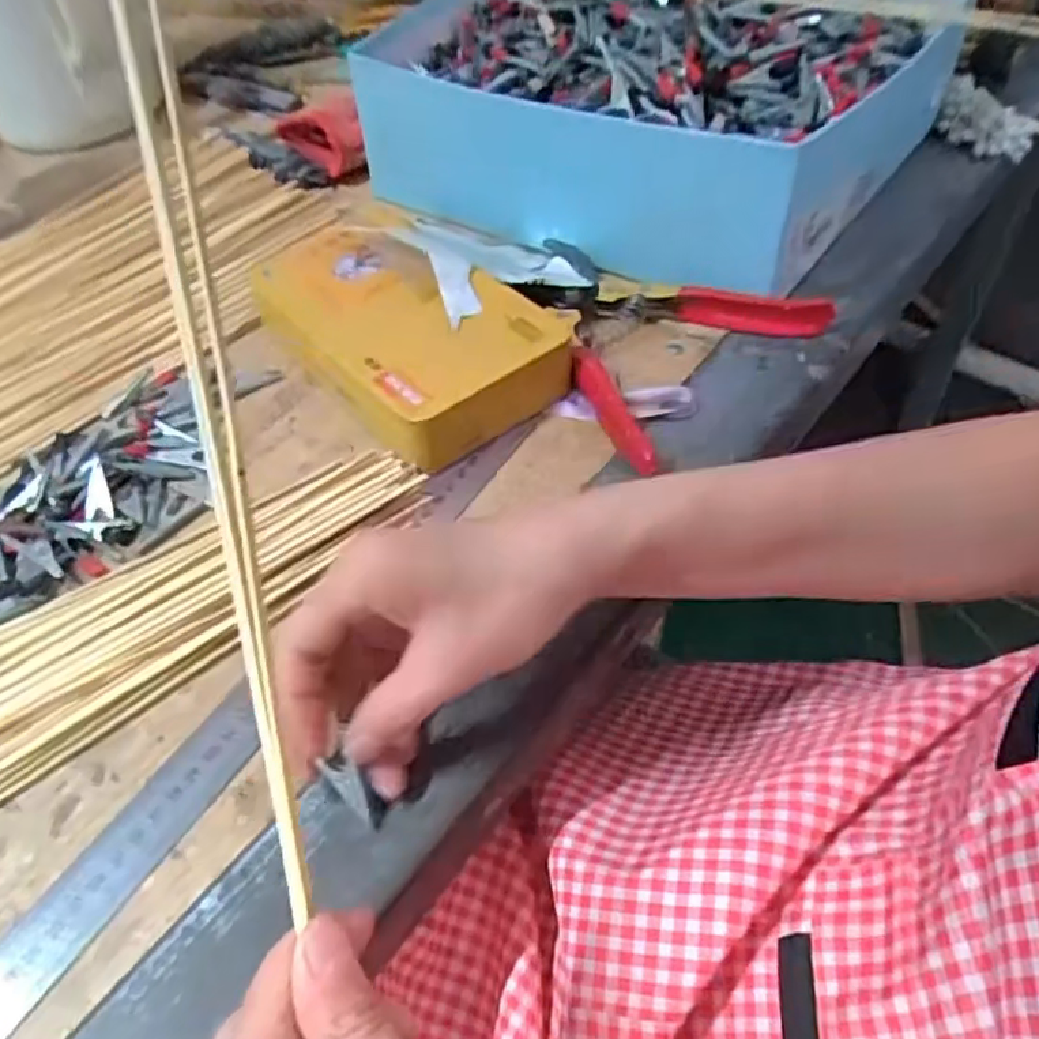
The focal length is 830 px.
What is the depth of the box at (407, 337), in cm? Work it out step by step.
Edge pixels: (261, 265), (551, 407)
Real size ≈ 18.3 cm
Size in pixels = √((551 − 261)² + (407 − 265)²) = 323 px
Distance from the camera = focal length × real size / size in pixels = 830 × 18.3 / 323 = 47.0 cm
